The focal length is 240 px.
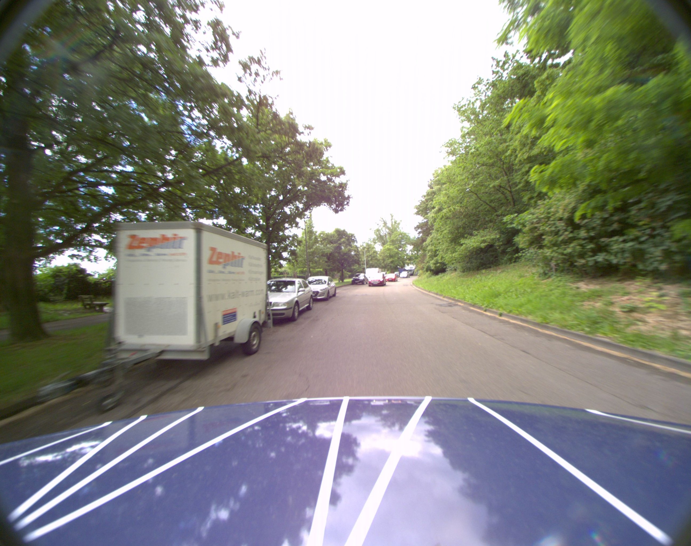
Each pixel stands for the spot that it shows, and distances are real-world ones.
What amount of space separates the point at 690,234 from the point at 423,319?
6024mm

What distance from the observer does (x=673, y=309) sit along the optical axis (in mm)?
4887

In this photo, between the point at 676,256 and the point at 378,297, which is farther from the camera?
the point at 378,297

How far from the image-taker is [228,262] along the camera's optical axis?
4429 millimetres

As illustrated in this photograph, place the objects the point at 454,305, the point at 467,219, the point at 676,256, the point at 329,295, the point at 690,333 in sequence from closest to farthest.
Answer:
the point at 690,333
the point at 676,256
the point at 454,305
the point at 329,295
the point at 467,219

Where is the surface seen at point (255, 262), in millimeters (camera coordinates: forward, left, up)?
(5526, 2081, 309)

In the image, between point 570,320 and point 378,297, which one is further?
point 378,297

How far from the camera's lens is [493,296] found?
388 inches

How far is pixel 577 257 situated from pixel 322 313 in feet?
29.1

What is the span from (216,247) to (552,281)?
1144 centimetres

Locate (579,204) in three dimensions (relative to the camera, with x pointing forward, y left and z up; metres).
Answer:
(7.18, -6.88, 2.10)

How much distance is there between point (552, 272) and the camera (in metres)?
9.66

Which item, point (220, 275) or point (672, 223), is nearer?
point (220, 275)

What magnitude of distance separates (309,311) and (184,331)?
23.8 ft

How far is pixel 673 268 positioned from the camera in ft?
18.5

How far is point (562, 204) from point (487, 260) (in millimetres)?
11022

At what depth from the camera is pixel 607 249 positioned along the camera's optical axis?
687 centimetres

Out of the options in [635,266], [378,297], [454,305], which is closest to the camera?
[635,266]

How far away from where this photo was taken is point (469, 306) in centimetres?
1026

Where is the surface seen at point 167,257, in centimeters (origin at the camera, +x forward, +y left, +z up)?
(355, 263, 27)

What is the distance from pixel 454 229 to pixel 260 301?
62.6ft

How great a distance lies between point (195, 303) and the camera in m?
3.61

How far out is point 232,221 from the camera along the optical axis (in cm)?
808
